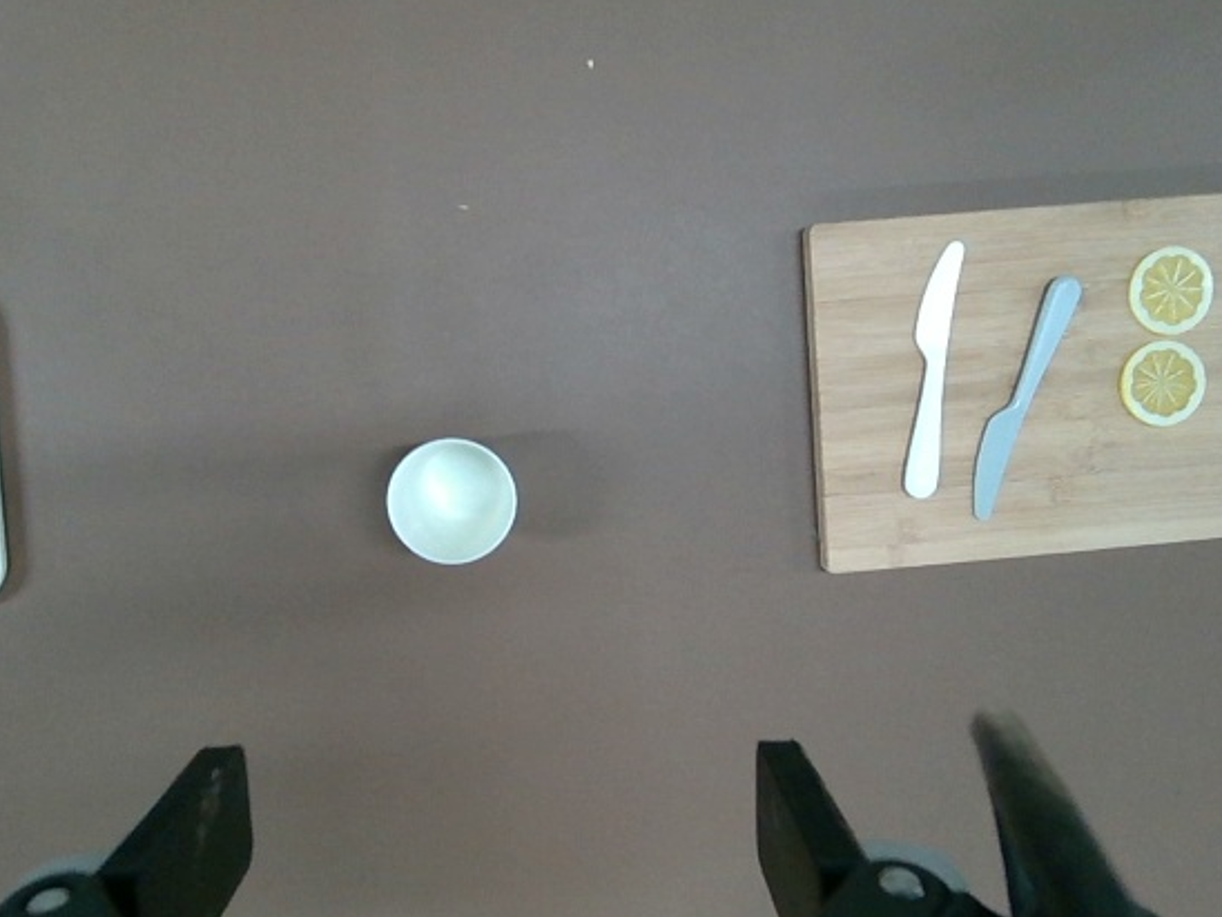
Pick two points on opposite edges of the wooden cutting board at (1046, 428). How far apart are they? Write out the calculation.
Physical size ≈ 23.7 cm
Endpoints: (1031, 208), (1056, 553)
Size in the image = √((1056 - 1031)² + (553 - 208)²) = 346 px
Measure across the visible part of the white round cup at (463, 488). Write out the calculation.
Physical size ≈ 8.1 cm
Endpoints: (407, 546), (495, 457)
Size in the image = √((495 - 407)² + (546 - 457)²) = 125 px
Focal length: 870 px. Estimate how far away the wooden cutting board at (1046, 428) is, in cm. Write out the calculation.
Depth = focal length · physical size / size in the image = 870 · 23.7 / 346 = 59.6 cm
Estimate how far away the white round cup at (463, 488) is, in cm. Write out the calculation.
Depth = focal length · physical size / size in the image = 870 · 8.1 / 125 = 56.4 cm
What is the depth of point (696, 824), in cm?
62.5
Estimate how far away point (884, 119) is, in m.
0.578
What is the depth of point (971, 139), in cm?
58.1
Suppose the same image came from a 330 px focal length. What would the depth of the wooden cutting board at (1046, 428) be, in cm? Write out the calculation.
Depth = focal length · physical size / size in the image = 330 · 23.7 / 346 = 22.6 cm
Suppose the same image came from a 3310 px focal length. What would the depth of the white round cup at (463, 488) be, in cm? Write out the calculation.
Depth = focal length · physical size / size in the image = 3310 · 8.1 / 125 = 214.5 cm
